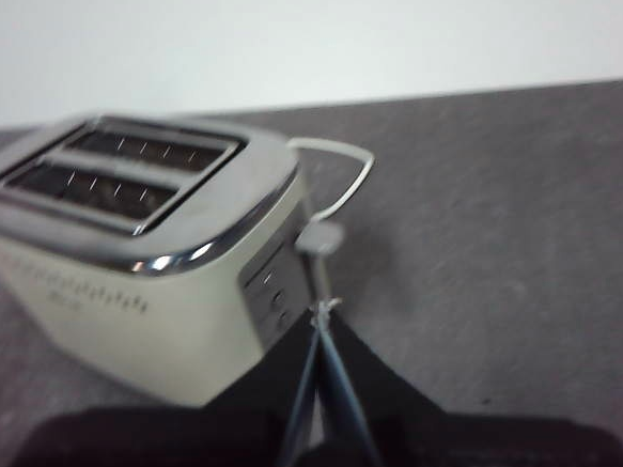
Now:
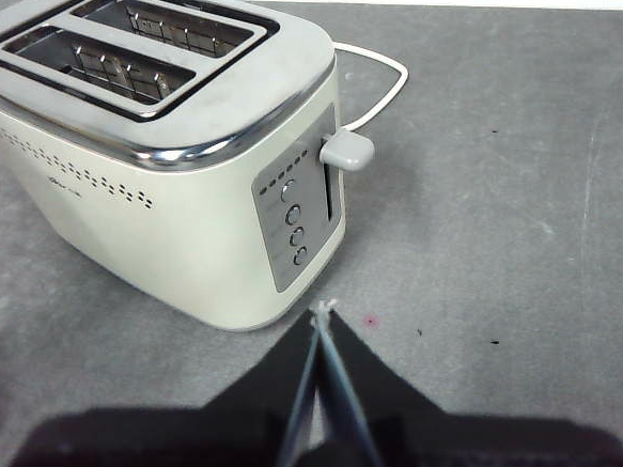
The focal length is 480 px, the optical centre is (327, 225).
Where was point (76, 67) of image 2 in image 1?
[70, 194]
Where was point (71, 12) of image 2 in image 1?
[62, 145]
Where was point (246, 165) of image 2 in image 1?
[230, 262]
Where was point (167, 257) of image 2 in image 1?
[162, 357]
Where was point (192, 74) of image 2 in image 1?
[176, 189]
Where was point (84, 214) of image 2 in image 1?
[82, 326]
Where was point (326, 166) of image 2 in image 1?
[303, 253]
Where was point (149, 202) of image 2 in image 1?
[143, 307]
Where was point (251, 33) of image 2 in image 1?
[224, 149]
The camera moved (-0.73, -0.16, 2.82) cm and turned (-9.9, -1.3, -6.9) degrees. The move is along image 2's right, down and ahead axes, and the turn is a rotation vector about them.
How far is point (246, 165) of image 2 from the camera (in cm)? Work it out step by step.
Match in image 1: (230, 262)
Lens distortion: small
Without the rotation = (230, 262) rotated by (9.9, 1.3, 6.9) degrees = (242, 168)
Parallax in x = 242 - 246 = -4 px, too small to triangulate
Depth by eye: about 24.4 cm
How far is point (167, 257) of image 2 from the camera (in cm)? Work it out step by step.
Match in image 1: (162, 357)
Lens distortion: small
Without the rotation = (162, 357) rotated by (9.9, 1.3, 6.9) degrees = (169, 251)
Parallax in y = 251 - 257 = -6 px, too small to triangulate
Depth by eye: about 28.9 cm
